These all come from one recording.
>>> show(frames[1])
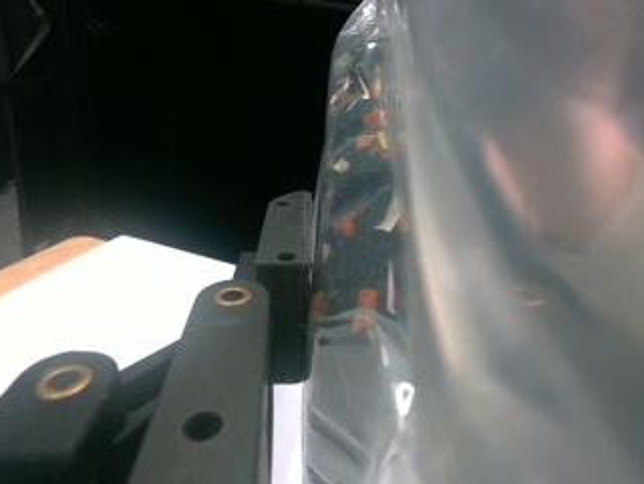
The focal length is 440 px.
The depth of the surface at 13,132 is 1.22m.
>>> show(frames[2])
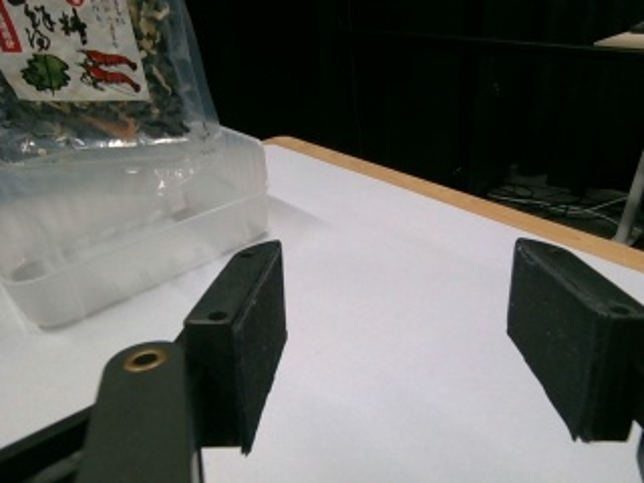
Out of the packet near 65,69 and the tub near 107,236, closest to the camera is the packet.
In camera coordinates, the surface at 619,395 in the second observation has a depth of 0.07m.
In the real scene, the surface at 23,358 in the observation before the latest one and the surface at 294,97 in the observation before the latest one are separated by 0.98m, point to point.
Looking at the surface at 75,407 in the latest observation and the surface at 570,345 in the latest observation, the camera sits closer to the surface at 570,345 in the latest observation.
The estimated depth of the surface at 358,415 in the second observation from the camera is 0.26m.
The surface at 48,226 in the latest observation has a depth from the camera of 0.44m.
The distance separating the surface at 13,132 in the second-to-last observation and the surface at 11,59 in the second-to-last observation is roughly 1.14m.
